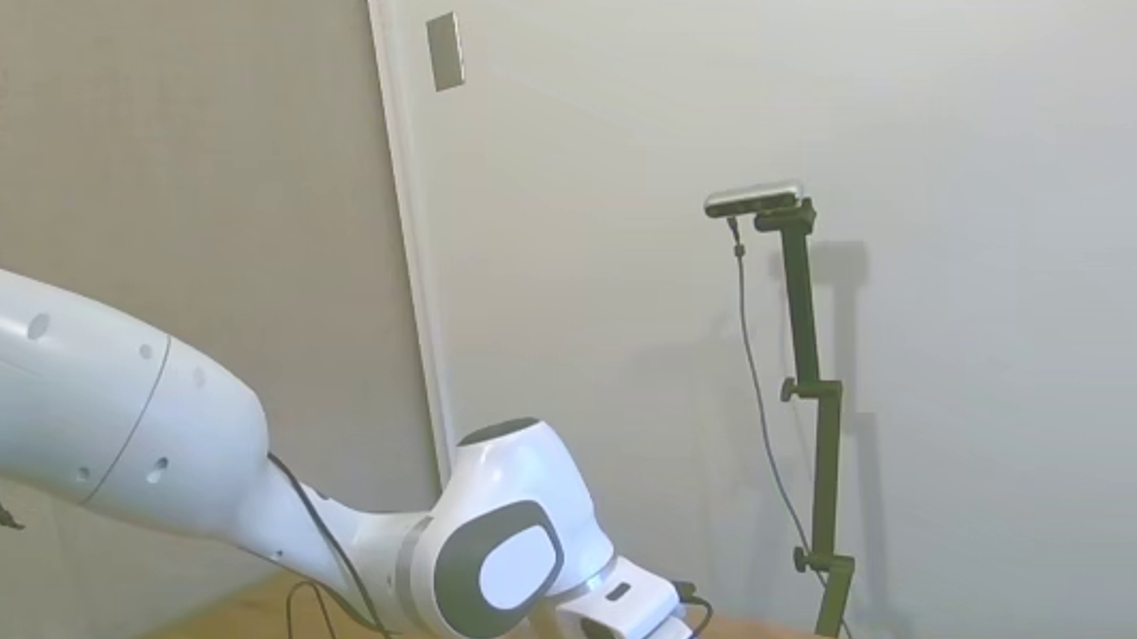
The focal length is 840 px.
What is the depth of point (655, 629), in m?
0.608
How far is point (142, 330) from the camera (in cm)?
45.4
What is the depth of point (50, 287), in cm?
43.6
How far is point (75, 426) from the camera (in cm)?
41.9
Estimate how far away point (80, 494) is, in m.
0.443
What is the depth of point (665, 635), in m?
0.613
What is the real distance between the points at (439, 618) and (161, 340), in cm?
25.3
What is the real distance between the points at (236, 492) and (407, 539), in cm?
15.3
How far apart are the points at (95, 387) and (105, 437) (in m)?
0.025
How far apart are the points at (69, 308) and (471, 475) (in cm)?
28.4
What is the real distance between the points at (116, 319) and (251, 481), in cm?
11.6
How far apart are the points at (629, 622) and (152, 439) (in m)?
0.347
